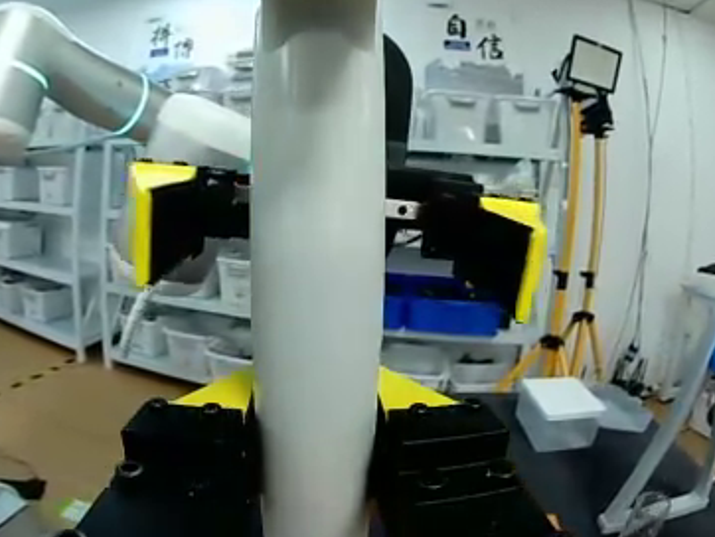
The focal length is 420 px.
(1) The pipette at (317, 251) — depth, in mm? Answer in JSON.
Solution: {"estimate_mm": 72}
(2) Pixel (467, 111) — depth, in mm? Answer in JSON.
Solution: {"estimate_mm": 1736}
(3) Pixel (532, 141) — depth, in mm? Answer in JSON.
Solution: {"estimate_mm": 1703}
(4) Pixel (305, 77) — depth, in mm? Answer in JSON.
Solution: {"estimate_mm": 64}
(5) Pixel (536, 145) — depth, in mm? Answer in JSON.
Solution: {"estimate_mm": 1704}
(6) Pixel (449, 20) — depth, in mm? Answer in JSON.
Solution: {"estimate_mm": 2141}
